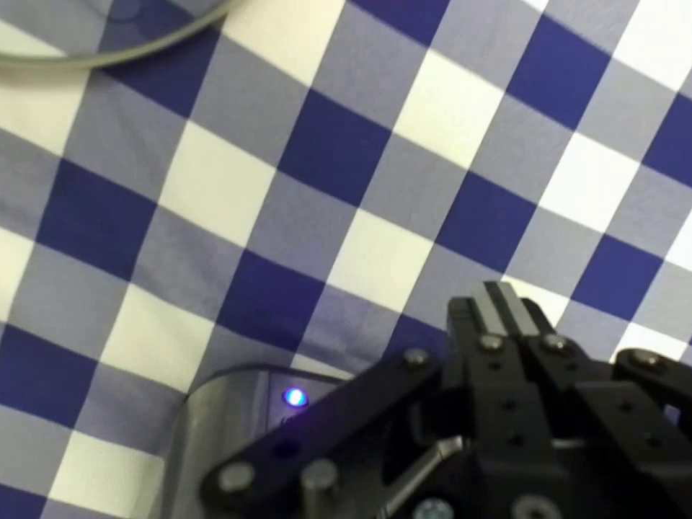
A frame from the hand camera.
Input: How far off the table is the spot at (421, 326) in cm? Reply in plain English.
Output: It's 0.0 centimetres up.
